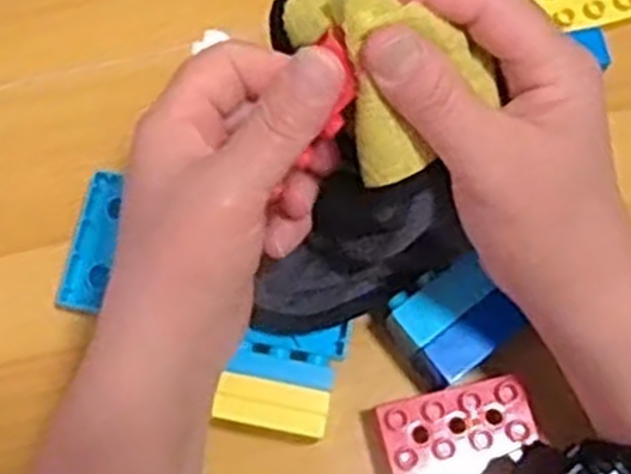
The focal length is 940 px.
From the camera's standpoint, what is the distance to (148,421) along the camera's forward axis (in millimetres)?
316

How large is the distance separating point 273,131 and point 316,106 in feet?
0.052

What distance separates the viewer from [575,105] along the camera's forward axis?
320 millimetres

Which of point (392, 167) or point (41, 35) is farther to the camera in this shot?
point (41, 35)

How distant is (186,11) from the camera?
0.469 meters

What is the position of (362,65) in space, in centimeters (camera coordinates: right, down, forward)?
(1.5, -5.6, 30.6)

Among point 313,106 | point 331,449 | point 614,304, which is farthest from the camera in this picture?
point 331,449

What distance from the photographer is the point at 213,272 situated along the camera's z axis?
1.001ft

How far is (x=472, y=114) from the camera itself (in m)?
0.309

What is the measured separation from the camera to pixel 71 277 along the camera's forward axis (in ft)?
1.343

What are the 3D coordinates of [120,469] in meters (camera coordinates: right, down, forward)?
(-0.066, 0.078, 0.313)

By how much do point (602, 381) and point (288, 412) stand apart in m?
0.121

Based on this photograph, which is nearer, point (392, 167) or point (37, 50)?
point (392, 167)

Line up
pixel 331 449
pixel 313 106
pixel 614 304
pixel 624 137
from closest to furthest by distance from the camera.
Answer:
pixel 313 106 → pixel 614 304 → pixel 331 449 → pixel 624 137

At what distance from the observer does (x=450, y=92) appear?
1.009 ft

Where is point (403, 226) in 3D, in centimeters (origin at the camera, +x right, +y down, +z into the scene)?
(3.2, -0.4, 34.1)

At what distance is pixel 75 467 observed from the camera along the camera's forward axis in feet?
1.032

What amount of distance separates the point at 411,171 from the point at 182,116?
8.3cm

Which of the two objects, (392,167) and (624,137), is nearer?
(392,167)

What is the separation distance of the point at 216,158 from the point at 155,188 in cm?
2.5

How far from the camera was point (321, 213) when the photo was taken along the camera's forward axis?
0.383m

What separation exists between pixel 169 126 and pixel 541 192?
12.9 centimetres
